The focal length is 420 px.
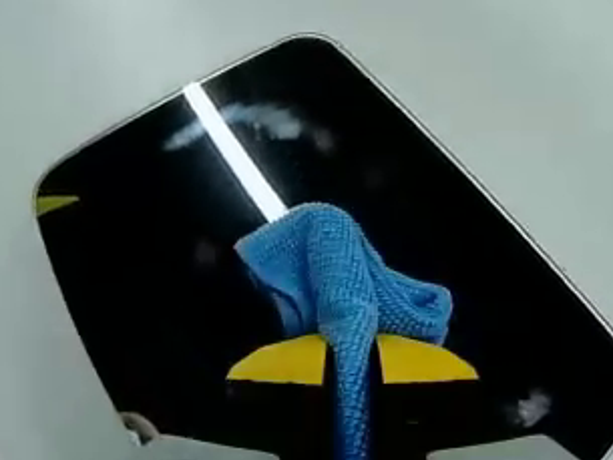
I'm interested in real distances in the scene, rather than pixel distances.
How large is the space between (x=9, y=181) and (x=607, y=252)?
27.0 cm

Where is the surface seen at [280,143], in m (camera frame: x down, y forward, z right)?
(-0.034, 0.165, -0.010)

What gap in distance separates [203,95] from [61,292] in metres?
0.10

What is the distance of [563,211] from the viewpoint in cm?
15.4

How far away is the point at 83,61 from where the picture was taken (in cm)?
19.1

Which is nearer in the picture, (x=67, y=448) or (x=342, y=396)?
(x=342, y=396)

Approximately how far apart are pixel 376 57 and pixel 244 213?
10.1 cm

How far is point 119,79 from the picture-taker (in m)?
0.18

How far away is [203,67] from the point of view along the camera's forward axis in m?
0.19

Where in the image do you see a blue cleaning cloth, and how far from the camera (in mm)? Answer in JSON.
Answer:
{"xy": [336, 286], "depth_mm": 114}

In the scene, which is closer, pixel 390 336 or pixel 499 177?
pixel 390 336

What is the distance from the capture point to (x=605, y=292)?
139 millimetres

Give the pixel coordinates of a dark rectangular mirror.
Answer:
[185,264]

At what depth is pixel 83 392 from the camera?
0.431 feet

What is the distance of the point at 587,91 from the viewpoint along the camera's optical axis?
17.9cm

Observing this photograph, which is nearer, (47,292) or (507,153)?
(47,292)

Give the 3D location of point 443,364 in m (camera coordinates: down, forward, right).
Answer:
(0.032, 0.089, 0.030)

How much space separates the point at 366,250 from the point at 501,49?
14.5 centimetres

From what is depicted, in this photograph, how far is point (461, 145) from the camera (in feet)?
0.55
